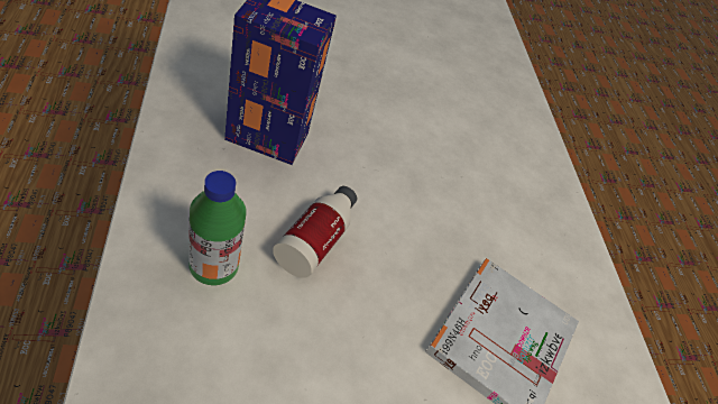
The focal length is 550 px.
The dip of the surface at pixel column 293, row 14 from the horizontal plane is 0°.
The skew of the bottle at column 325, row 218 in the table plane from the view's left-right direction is 60°.
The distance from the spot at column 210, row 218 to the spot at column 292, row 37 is 22.9 centimeters.
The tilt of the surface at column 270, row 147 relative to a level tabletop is 90°.
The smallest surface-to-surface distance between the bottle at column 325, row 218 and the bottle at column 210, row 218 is 3.8 centimeters.
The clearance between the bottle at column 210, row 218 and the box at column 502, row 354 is 24.2 centimeters.
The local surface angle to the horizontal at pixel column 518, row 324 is 0°.
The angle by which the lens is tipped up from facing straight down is 41°.
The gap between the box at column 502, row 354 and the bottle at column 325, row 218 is 16.2 centimeters.
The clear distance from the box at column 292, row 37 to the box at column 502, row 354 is 29.3 centimeters.
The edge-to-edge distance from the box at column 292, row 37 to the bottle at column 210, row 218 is 16.2 centimeters.
